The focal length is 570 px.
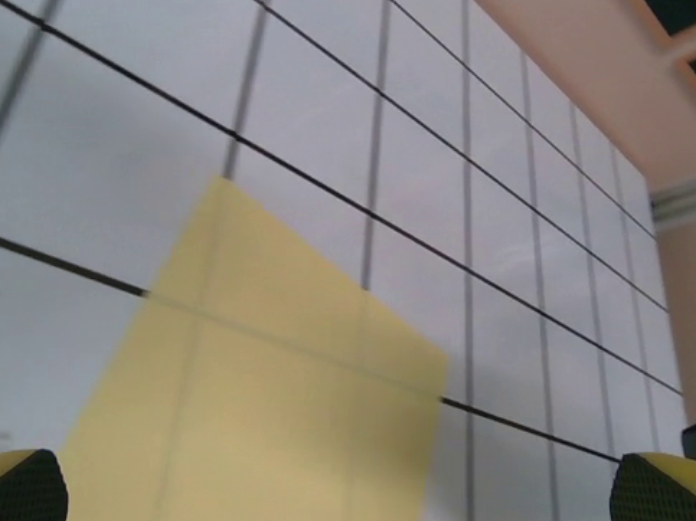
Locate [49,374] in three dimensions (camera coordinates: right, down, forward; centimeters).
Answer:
(-10.9, 4.2, 20.2)

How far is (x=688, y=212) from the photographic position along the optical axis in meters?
0.79

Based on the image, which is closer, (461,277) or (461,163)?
(461,277)

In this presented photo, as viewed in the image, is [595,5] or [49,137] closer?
[49,137]

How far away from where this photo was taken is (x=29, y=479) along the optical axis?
83 mm

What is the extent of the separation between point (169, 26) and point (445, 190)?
222 millimetres

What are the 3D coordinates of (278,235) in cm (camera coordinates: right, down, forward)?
(-3.6, -1.3, 29.8)

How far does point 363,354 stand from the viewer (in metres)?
0.32

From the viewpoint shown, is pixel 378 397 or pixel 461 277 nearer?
pixel 378 397

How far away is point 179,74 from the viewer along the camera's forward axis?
28.3 cm

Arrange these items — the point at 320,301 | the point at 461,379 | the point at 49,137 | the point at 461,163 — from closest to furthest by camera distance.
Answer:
1. the point at 49,137
2. the point at 320,301
3. the point at 461,379
4. the point at 461,163

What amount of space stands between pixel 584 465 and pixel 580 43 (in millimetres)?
421

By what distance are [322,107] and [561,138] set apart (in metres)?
0.35

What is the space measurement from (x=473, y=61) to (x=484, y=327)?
251 mm

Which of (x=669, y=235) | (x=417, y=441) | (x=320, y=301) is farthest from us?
(x=669, y=235)

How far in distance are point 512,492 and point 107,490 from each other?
26.8cm

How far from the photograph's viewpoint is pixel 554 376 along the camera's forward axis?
45.5cm

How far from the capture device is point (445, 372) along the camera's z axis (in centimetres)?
36.2

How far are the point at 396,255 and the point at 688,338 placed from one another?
1.813ft

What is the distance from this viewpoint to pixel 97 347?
8.55 inches

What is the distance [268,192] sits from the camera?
302 mm

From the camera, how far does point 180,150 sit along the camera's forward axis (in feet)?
0.89

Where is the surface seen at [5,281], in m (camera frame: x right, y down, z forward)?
(-0.124, 0.008, 0.201)
